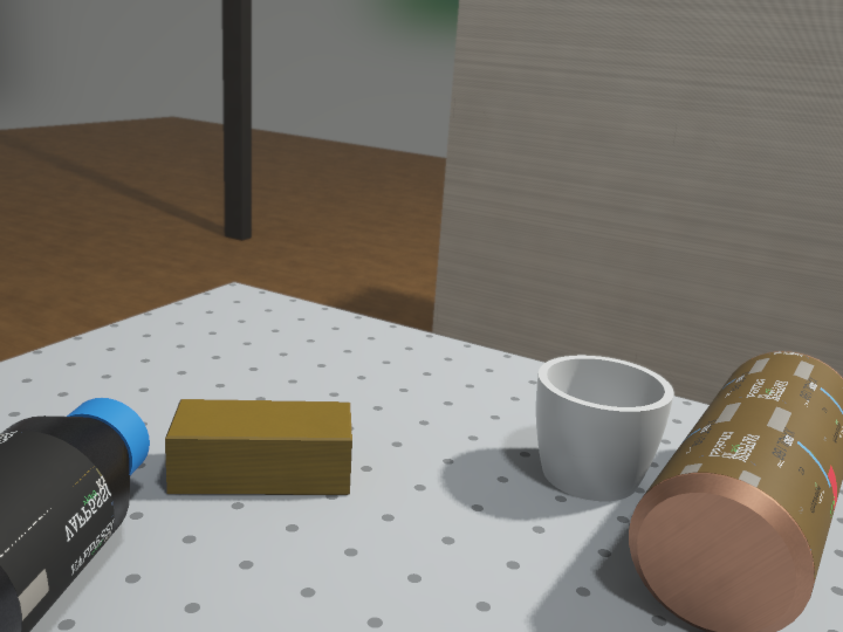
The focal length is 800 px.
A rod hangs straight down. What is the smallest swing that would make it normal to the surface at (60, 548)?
~77 degrees

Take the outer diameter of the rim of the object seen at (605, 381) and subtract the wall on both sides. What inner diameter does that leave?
~1.8 inches

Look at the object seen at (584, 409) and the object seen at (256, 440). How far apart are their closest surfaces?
~2.9 inches

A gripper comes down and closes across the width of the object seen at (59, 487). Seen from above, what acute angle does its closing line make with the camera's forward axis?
~82 degrees

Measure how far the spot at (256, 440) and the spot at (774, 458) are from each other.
~6.8 inches

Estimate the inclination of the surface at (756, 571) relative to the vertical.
~0 degrees

